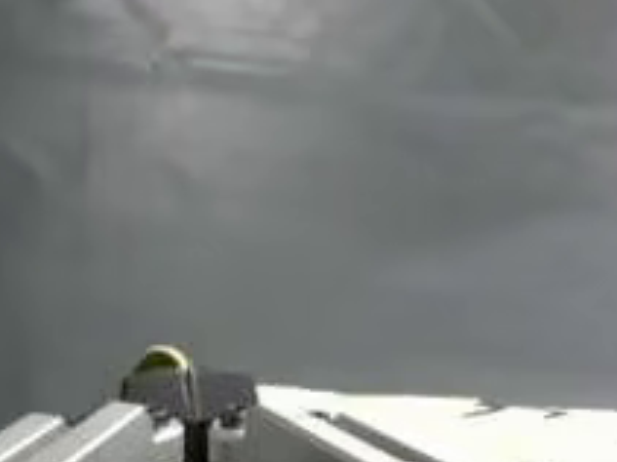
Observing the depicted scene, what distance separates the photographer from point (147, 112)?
1.119 feet

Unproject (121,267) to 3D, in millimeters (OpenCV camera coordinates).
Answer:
(-55, 11, 279)

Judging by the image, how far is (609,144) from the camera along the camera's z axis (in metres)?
0.41

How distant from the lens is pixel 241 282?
28.9 centimetres

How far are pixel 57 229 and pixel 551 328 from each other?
15.4cm

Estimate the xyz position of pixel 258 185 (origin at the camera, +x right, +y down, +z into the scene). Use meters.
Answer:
(-0.018, -0.016, 0.327)

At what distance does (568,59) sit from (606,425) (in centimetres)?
22.2

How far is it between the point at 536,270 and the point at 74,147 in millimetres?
158

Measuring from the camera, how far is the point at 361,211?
0.33 metres

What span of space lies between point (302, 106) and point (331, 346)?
0.401 ft

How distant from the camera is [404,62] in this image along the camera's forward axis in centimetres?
41.9

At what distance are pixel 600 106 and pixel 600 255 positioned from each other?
0.350 ft

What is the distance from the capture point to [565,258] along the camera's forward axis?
34.2cm

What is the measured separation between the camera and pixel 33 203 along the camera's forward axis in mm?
289

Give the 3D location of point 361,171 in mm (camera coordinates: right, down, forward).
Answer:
(17, -22, 350)

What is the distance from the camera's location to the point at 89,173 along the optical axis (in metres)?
0.31

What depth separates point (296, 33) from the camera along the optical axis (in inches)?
16.38
